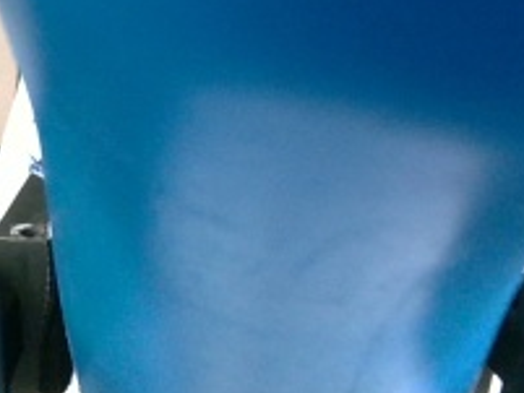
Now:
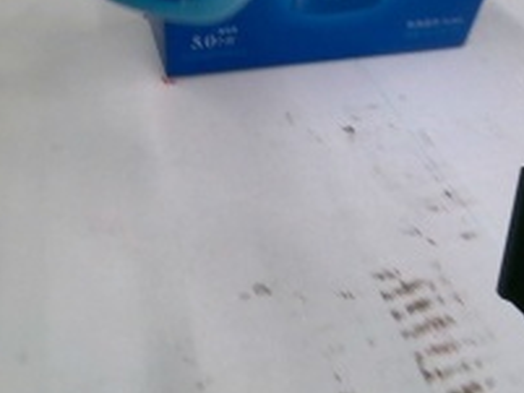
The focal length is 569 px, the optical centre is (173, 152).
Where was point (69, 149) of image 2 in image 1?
hidden
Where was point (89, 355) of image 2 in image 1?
out of view
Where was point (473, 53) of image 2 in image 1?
out of view
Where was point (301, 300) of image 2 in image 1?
hidden
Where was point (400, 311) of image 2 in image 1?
out of view
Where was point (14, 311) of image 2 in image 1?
hidden
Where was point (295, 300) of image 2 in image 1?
hidden
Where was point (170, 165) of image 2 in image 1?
hidden
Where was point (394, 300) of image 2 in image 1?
out of view
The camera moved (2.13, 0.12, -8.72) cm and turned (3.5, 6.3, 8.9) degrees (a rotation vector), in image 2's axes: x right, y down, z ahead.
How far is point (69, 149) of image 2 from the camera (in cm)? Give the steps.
Match in image 1: hidden, so can't triangulate
Depth by eye ≈ 37.5 cm
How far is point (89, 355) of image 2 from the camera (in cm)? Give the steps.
Match in image 1: out of view, so can't triangulate
Depth by eye ≈ 27.2 cm
